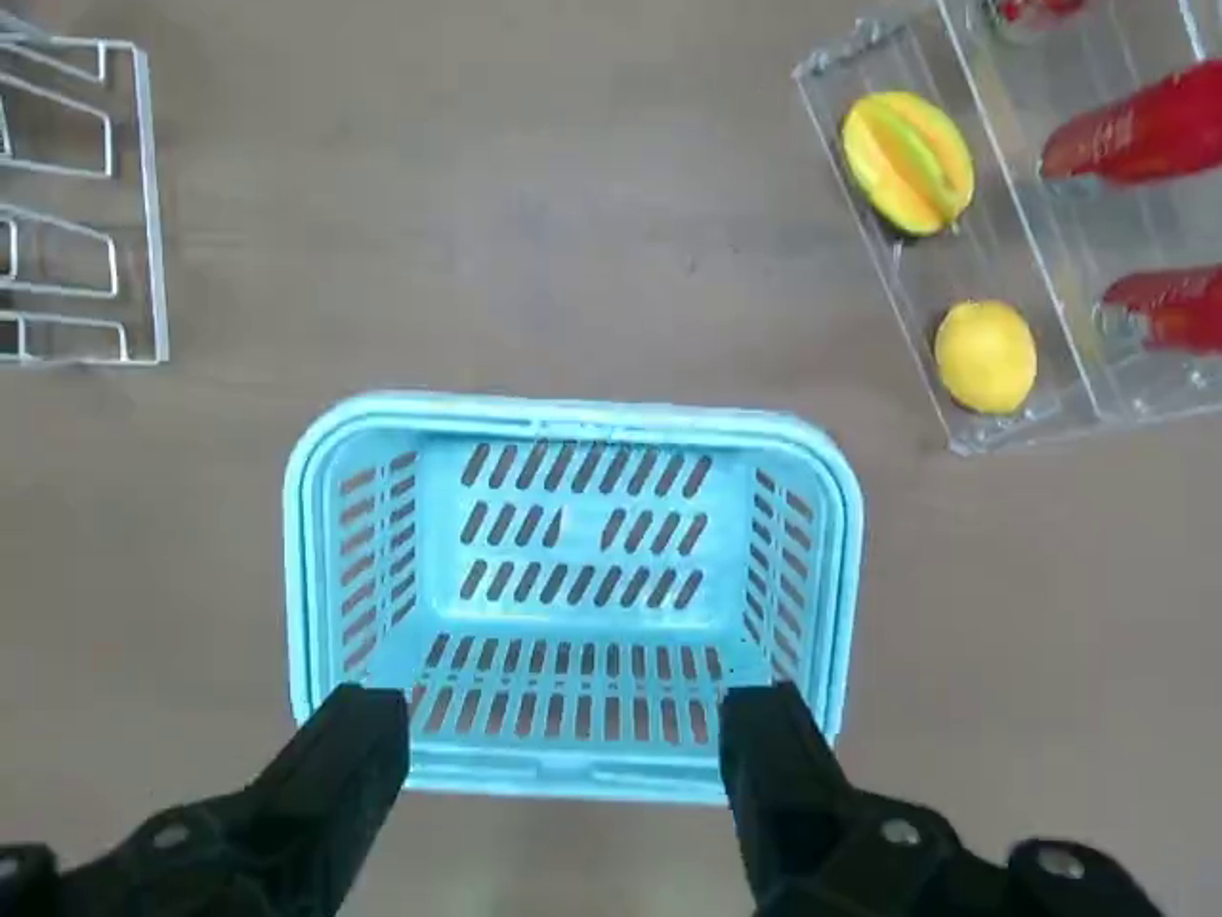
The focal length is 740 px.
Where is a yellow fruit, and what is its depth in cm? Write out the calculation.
Location: (986, 354)
Edge pixels: (986, 300), (986, 415)
Size in pixels = 415 - 300 = 115 px
Physical size ≈ 8.1 cm
Distance = focal length × physical size / size in pixels = 740 × 8.1 / 115 = 52.1 cm
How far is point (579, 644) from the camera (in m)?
0.582
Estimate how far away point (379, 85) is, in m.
0.536
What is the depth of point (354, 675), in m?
0.469
